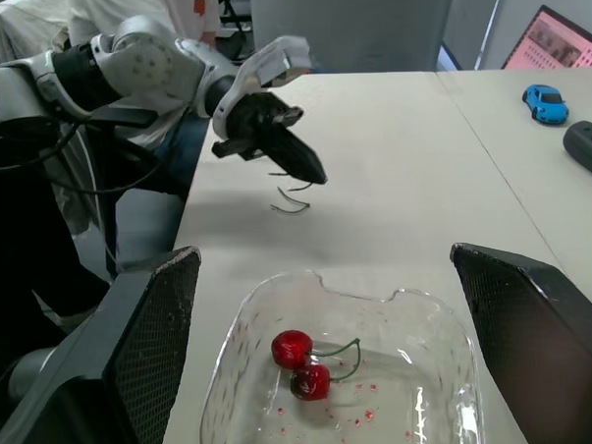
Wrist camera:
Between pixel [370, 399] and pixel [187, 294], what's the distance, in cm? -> Estimated: 24.3 centimeters.
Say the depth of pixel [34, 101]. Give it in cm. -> It's roughly 34.5 centimeters from the lens.
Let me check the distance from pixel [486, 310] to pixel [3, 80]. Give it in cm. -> approx 40.8 centimeters
